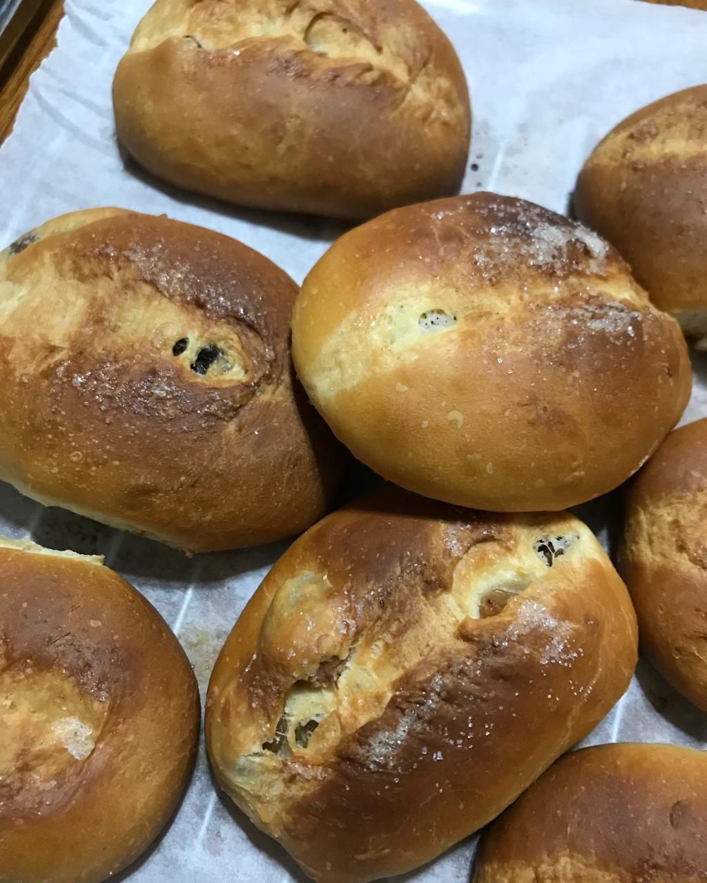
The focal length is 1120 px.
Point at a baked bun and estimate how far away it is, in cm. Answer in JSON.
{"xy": [487, 356], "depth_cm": 29.4}
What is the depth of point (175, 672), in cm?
32.3
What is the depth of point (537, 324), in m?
0.299
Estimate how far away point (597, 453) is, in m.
0.303
